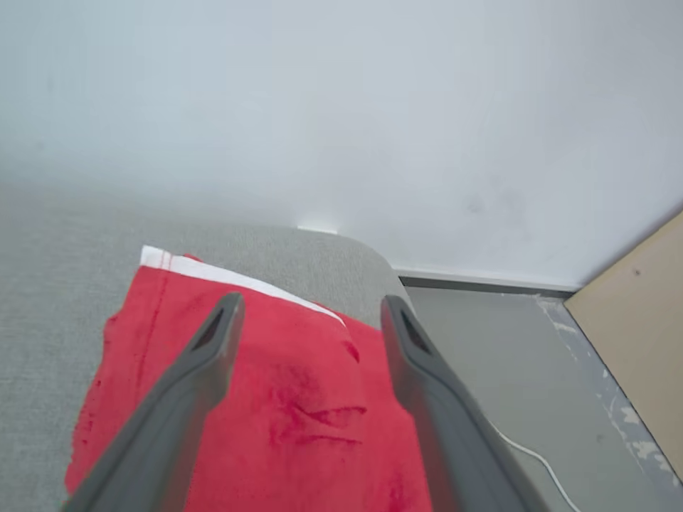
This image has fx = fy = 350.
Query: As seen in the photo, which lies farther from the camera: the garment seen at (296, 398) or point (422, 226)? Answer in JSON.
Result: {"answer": "point (422, 226)"}
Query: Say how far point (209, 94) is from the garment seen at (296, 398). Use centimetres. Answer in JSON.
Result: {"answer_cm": 41.0}
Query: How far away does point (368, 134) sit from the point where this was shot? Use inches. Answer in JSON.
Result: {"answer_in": 21.2}
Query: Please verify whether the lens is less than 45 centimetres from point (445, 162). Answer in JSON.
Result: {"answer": false}
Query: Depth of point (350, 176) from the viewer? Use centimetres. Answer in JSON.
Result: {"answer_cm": 60.0}
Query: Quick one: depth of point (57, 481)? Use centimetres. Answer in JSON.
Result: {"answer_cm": 17.8}
